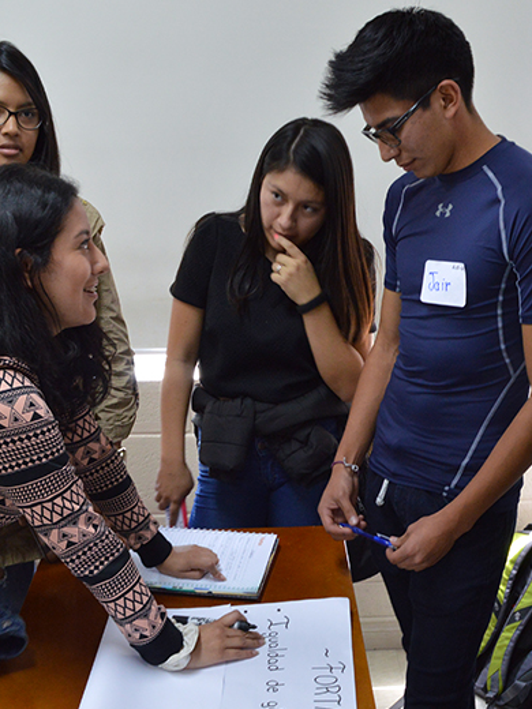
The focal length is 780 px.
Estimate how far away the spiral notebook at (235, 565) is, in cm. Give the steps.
Endpoints: (131, 555), (271, 567)
True span ~ 23.5 cm
Span in pixels = sqrt((271 - 131)**2 + (567 - 555)**2) = 141 px
Depth = focal length * true span / span in pixels = 780 * 23.5 / 141 = 130.0 cm
